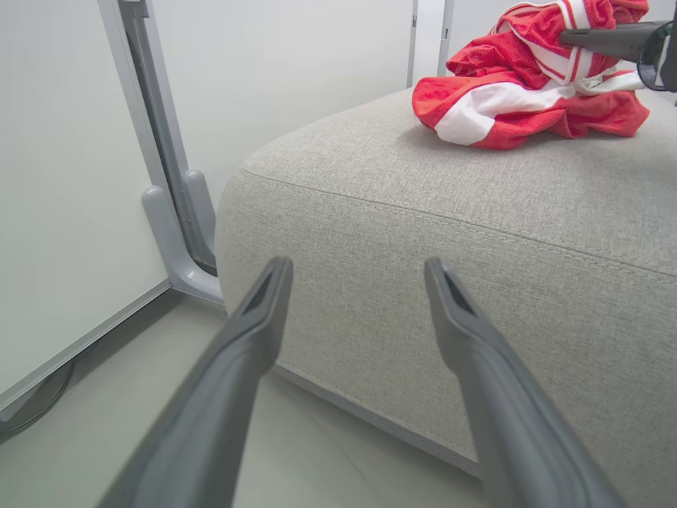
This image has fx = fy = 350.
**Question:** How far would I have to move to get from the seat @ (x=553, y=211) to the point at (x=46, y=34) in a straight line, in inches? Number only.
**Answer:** 21.6

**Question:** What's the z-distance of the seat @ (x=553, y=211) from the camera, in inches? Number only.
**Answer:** 8.8

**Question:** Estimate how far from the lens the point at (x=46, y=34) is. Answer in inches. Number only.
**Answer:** 15.3

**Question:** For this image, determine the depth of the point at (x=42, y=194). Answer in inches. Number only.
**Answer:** 17.0

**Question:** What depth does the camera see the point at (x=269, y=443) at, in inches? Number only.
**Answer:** 18.1

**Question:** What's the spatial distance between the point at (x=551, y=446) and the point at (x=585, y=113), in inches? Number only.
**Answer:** 13.3

